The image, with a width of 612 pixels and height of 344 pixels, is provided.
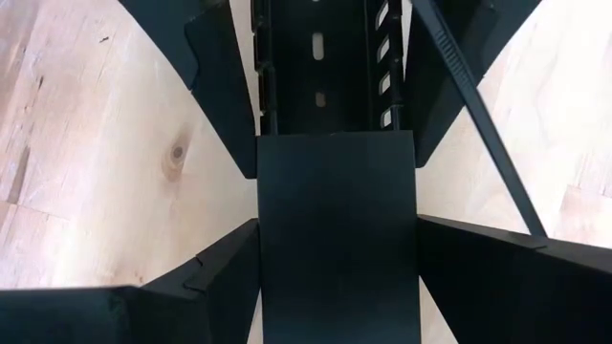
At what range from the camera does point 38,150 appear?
0.144m

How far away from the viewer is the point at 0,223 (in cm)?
14.4

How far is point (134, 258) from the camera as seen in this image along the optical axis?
0.144m

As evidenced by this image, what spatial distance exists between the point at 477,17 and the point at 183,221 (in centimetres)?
13.5

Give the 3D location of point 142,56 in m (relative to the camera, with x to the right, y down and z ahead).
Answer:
(-0.078, -0.055, 0.145)

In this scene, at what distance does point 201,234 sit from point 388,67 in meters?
0.108

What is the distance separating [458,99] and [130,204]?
0.142 metres

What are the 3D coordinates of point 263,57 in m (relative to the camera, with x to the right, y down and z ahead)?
(-0.014, -0.038, 0.101)

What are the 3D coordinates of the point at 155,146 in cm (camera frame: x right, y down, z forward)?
(-7.1, -1.3, 14.5)

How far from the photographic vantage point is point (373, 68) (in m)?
0.124

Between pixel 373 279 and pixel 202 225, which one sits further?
pixel 202 225

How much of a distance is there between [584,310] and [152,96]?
0.163 metres

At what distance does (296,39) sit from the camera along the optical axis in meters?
0.130

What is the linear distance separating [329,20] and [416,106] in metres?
0.060

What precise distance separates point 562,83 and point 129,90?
0.673ft

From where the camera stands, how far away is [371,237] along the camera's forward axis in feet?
0.305

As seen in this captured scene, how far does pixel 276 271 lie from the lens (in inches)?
3.65

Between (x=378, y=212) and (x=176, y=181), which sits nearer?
(x=378, y=212)

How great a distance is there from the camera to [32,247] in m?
0.144

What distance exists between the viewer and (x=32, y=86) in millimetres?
145
